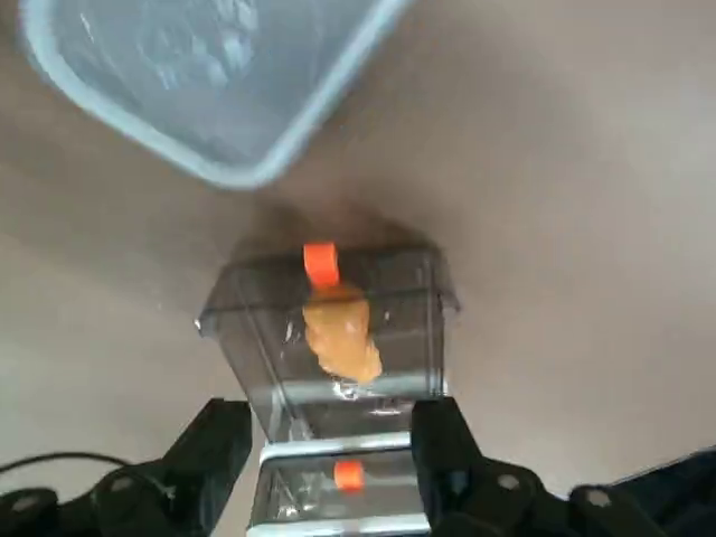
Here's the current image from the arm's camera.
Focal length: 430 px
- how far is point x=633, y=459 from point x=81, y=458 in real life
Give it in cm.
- 50.9 centimetres
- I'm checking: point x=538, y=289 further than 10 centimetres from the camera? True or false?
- true
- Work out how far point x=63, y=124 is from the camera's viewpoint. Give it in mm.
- 196 millimetres
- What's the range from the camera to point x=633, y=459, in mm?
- 395 millimetres
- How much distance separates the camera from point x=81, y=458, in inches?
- 15.5 inches
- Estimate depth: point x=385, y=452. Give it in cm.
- 26.8 centimetres
